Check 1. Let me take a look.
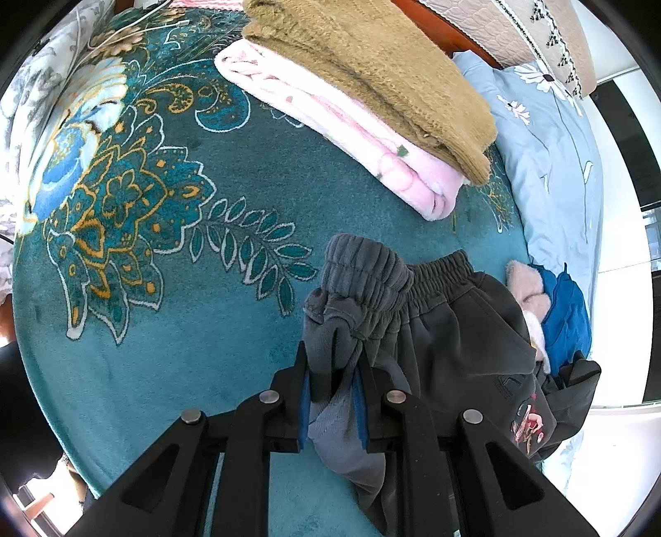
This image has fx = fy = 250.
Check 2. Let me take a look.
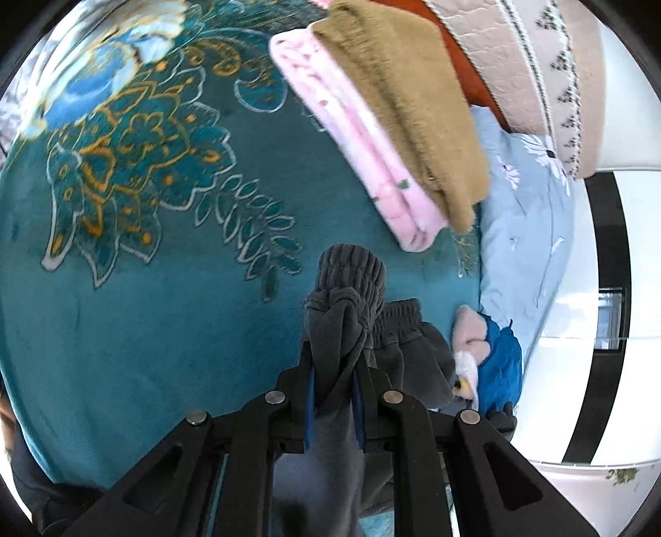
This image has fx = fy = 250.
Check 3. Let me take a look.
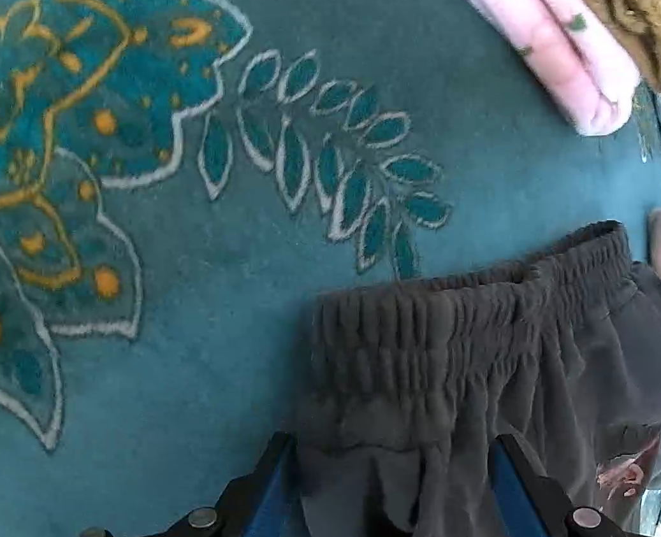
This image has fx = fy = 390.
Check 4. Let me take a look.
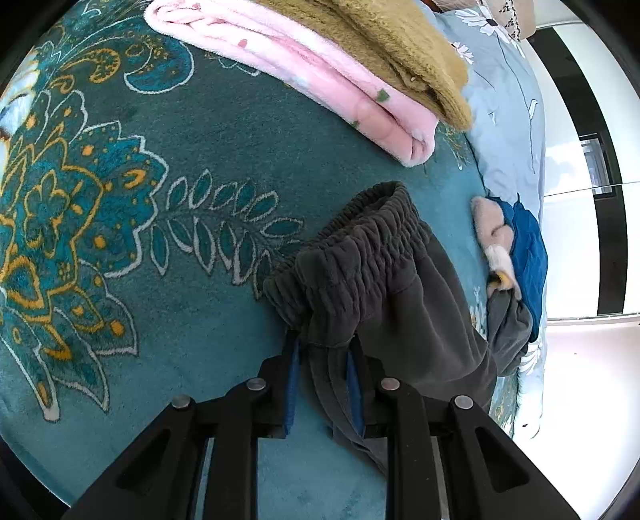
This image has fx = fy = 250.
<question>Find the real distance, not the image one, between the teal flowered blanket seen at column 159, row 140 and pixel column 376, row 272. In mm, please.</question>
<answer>138 mm</answer>
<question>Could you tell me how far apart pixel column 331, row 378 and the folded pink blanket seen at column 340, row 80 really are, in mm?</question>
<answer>207 mm</answer>
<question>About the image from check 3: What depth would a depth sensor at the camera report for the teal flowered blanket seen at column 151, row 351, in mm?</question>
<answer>90 mm</answer>
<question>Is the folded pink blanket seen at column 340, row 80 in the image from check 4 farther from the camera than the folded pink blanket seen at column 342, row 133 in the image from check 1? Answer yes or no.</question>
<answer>no</answer>
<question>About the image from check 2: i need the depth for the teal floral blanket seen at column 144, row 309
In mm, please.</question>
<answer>124 mm</answer>
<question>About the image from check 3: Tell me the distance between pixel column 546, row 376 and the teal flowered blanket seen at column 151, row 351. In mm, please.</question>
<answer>156 mm</answer>
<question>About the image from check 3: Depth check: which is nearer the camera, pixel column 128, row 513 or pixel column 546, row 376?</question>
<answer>pixel column 128, row 513</answer>
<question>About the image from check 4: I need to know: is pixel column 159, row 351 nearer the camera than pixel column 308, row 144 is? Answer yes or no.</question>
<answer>yes</answer>
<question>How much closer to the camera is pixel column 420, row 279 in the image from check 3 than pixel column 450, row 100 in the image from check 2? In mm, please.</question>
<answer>79 mm</answer>
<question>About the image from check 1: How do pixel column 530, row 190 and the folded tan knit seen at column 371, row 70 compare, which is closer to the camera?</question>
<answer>the folded tan knit seen at column 371, row 70</answer>
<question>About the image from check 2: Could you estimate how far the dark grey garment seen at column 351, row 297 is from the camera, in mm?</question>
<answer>111 mm</answer>
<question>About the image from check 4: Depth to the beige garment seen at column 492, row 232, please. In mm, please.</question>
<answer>338 mm</answer>
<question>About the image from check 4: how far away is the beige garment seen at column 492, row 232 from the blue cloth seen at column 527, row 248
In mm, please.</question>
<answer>133 mm</answer>
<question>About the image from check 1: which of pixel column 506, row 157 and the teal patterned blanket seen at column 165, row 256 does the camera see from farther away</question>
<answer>pixel column 506, row 157</answer>
